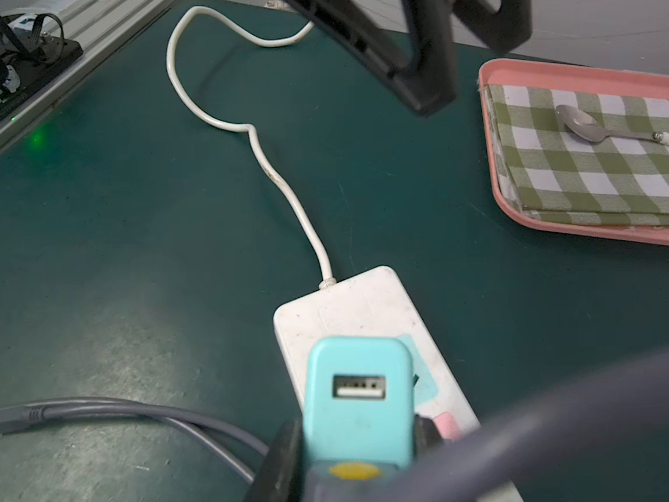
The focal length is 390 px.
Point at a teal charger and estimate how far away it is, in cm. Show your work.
Pixel: (360, 369)
Edges: (305, 401), (413, 402)
Apparent size = √((413 - 305)² + (402 - 401)²) = 108 px
Real size ≈ 2.3 cm
Distance = focal length × real size / apparent size = 390 × 2.3 / 108 = 8.3 cm
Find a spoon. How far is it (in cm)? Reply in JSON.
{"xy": [577, 121], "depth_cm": 38.1}
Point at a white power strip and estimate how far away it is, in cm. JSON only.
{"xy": [364, 306], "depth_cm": 23.3}
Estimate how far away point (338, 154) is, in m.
0.361
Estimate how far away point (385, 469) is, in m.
0.076
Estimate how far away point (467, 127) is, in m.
0.402
